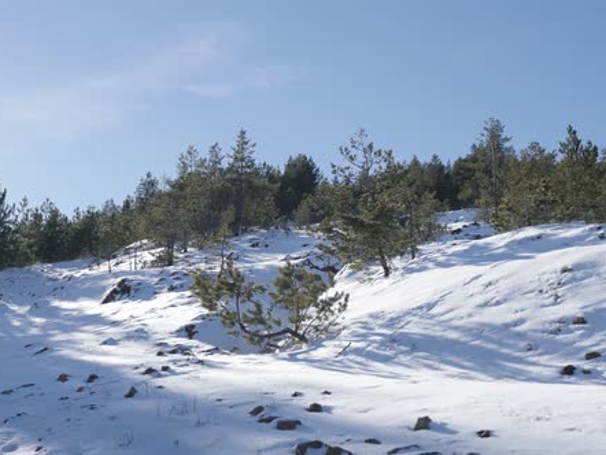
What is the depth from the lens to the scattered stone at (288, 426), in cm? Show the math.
Edge pixels: (275, 425), (300, 425)
Physical size parallel to the image plane ≈ 31.0 cm
Size in pixels = 300 - 275 = 25 px
Focal length ≈ 530 px
Distance = focal length · physical size / size in pixels = 530 · 31.0 / 25 = 657.2 cm
